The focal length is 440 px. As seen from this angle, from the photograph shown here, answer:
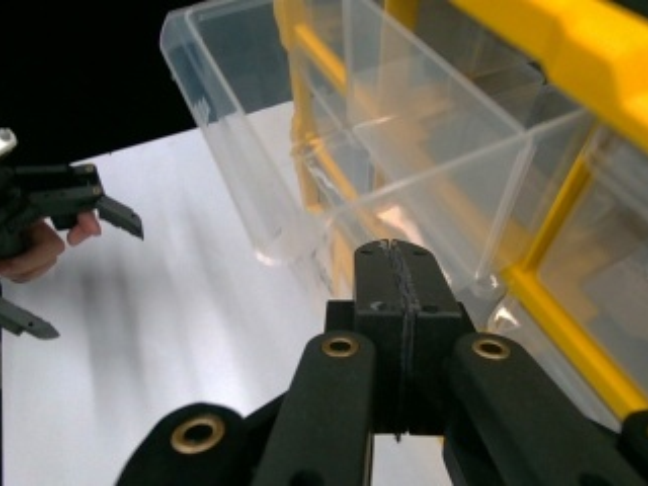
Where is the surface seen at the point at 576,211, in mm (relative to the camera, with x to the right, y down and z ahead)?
(85, -11, 143)

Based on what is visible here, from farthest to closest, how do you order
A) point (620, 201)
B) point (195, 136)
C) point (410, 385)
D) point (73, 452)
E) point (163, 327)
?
point (195, 136), point (163, 327), point (73, 452), point (620, 201), point (410, 385)

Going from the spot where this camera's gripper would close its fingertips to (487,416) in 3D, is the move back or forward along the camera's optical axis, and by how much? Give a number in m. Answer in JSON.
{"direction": "back", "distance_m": 0.053}

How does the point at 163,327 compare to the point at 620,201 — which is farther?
the point at 163,327

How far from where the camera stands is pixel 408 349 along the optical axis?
0.254 feet

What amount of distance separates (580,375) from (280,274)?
1.048ft

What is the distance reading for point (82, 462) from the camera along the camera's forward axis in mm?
356

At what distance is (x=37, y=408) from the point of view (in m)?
0.383

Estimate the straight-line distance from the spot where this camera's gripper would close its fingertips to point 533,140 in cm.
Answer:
5.4

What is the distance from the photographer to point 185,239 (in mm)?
484

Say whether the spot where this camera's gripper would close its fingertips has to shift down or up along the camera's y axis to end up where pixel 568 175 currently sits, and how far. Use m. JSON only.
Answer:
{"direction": "up", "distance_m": 0.028}

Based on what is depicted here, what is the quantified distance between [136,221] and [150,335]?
0.121 metres

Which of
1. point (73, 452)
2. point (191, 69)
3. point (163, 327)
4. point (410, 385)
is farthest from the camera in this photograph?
point (163, 327)

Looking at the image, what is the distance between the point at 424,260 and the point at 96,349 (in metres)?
0.402

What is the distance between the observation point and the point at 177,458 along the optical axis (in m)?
0.052

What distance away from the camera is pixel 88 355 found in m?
0.410

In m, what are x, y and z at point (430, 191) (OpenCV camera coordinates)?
(0.028, -0.013, 0.113)

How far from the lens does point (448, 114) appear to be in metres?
0.151

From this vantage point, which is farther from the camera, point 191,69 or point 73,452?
point 73,452

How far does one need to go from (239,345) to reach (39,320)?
159 millimetres

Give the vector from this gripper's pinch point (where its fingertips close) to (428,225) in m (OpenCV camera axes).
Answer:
(0.013, -0.011, 0.003)

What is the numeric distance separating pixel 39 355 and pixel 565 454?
0.469 meters

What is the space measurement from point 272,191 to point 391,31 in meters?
0.087

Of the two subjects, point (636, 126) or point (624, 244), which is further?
point (624, 244)

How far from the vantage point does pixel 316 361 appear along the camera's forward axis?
66 millimetres

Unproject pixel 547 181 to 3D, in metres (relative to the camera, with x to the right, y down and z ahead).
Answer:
(0.071, -0.019, 0.135)

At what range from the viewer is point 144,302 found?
0.440m
